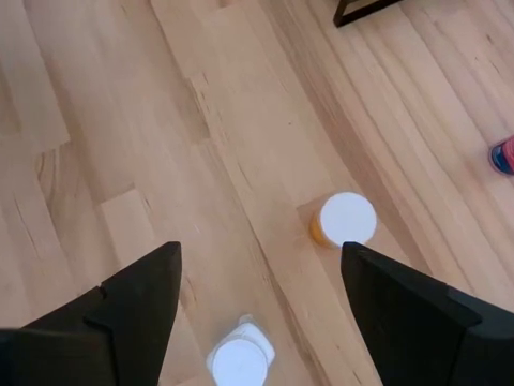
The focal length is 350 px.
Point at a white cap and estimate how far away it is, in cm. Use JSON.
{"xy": [348, 221], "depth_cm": 28.1}
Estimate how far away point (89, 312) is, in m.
0.063
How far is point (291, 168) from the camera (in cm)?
36.0
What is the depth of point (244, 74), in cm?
38.4
